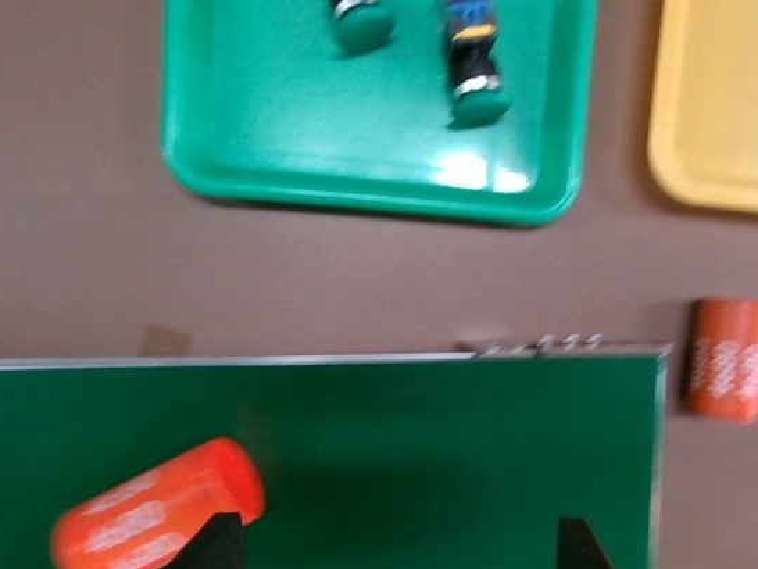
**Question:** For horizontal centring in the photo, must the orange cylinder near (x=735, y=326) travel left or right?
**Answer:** left

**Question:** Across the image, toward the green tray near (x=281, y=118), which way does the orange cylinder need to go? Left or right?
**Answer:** left

